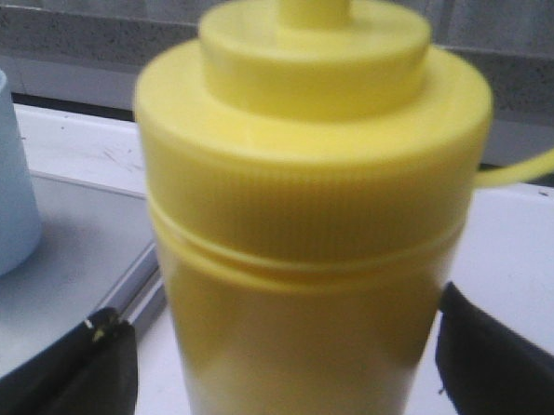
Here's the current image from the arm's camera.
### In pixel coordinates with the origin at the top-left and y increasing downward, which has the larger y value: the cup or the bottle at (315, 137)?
The cup.

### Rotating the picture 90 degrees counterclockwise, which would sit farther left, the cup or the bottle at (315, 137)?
The bottle.

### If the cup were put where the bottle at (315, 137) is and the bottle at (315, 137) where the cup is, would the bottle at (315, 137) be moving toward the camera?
No.

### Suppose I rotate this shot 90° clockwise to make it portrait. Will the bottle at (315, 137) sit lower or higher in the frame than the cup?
Lower.

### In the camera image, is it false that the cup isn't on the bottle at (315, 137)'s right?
No.

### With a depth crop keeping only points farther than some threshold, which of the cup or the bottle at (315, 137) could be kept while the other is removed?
The cup.

